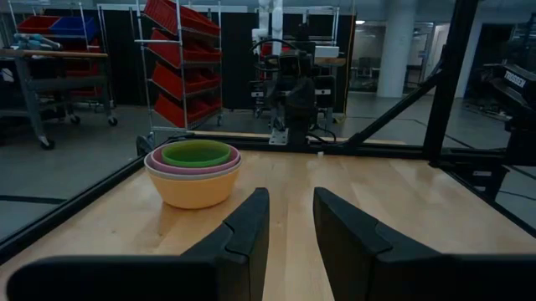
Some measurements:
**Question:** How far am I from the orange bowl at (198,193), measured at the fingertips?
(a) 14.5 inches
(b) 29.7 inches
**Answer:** a

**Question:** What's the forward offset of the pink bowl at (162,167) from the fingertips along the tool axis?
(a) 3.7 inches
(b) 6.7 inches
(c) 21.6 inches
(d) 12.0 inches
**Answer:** d

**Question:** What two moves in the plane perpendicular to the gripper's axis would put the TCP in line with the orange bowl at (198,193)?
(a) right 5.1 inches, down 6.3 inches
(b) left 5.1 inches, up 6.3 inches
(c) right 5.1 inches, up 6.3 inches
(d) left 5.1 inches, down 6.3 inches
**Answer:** d

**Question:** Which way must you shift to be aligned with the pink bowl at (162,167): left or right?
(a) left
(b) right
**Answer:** a

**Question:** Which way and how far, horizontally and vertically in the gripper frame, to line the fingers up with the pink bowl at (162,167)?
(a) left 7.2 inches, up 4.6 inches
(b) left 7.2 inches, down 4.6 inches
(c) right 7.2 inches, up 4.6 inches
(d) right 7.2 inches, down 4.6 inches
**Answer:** b

